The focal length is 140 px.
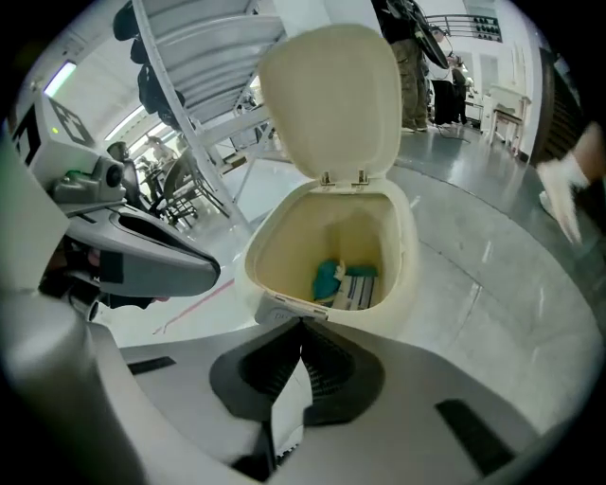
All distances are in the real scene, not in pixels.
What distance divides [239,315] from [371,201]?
659 millimetres

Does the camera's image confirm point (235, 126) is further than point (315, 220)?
Yes

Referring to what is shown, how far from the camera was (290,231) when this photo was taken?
0.281m

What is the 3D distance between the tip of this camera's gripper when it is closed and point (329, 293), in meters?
0.312

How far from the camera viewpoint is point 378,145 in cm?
18.7

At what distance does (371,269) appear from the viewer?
39.5 cm

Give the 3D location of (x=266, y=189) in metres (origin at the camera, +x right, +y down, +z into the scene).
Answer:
(-0.236, -0.343, 0.858)

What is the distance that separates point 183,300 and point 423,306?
118.2 cm

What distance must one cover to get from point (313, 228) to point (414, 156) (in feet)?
2.099

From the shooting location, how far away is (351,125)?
179 millimetres

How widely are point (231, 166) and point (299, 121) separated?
11.229 feet

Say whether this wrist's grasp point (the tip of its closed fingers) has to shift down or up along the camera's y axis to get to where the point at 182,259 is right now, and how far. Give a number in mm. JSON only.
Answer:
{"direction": "up", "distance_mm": 44}

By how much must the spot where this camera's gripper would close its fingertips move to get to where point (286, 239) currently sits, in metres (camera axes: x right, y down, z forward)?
(-0.027, -0.062, 0.169)

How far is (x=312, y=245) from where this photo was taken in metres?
0.364

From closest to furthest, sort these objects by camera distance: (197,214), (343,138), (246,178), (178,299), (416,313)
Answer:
1. (343,138)
2. (416,313)
3. (246,178)
4. (178,299)
5. (197,214)

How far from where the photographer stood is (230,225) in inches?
44.08

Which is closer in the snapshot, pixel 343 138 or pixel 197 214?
pixel 343 138

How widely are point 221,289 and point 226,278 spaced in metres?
0.071

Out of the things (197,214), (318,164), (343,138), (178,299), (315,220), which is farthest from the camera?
(197,214)

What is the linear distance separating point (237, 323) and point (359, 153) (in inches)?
28.12

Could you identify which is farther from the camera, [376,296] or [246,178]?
[246,178]

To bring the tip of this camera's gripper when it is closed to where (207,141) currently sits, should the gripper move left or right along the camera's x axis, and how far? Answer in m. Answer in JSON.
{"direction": "left", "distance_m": 0.340}

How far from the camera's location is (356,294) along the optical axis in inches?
14.13

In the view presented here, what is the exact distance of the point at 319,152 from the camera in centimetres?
22.7

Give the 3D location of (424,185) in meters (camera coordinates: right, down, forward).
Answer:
(0.444, -0.215, 0.408)

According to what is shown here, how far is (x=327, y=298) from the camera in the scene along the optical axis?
389 millimetres

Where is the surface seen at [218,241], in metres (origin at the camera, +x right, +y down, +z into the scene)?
(-0.666, -0.021, 1.014)
